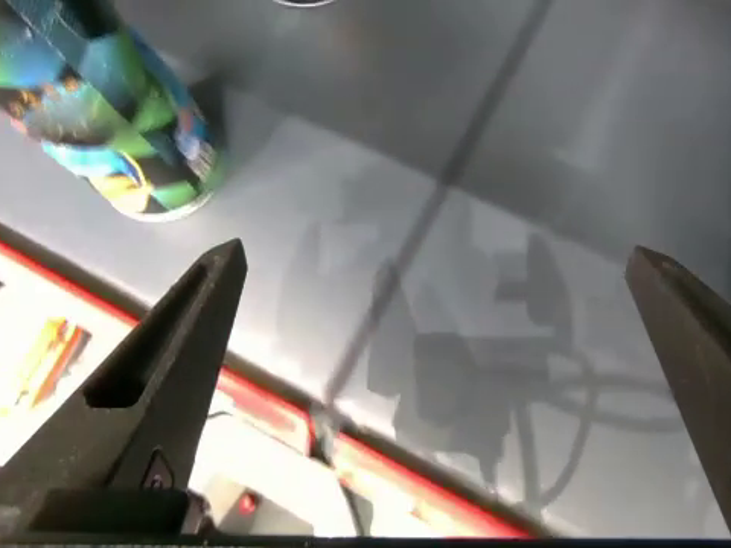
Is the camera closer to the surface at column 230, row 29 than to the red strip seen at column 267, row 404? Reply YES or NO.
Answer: NO
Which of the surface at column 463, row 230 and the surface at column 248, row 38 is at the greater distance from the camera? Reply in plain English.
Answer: Of the surface at column 463, row 230 and the surface at column 248, row 38, the more distant from the viewpoint is the surface at column 248, row 38.
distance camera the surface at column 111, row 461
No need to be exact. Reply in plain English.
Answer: The image puts the surface at column 111, row 461 at a depth of 0.07 meters.
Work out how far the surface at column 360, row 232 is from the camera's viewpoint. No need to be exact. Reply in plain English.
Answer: The surface at column 360, row 232 appears at a camera distance of 0.25 meters.
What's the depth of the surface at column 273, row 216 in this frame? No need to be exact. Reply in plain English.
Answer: Looking through the camera, the surface at column 273, row 216 is about 0.26 meters away.
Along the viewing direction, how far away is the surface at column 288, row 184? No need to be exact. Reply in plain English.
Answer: From the viewpoint of this photo, the surface at column 288, row 184 is 0.26 meters away.
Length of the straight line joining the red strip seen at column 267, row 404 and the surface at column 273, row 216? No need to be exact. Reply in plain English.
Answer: The distance of the red strip seen at column 267, row 404 from the surface at column 273, row 216 is about 0.09 meters.
